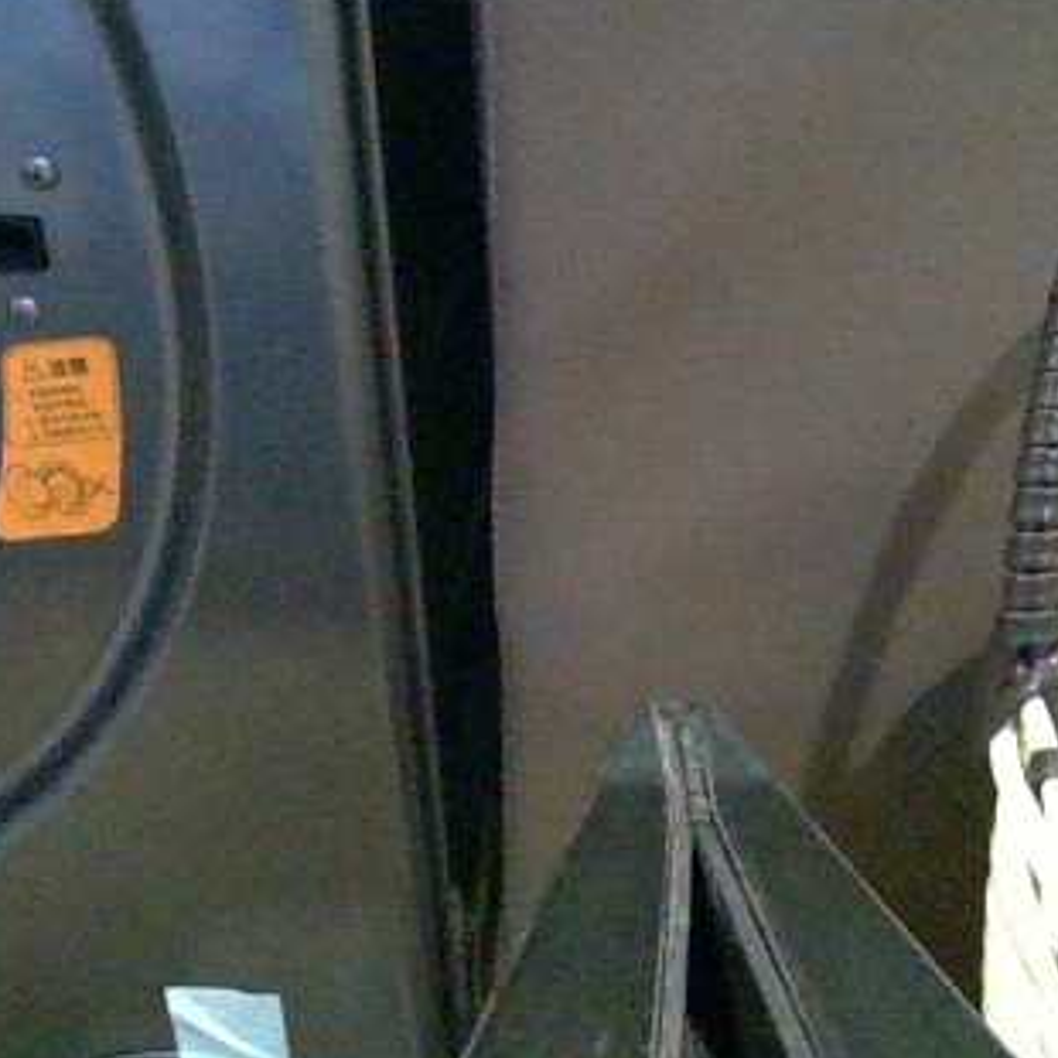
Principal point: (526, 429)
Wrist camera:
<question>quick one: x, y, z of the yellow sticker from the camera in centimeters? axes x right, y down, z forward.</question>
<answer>(-12.8, 0.2, 36.9)</answer>
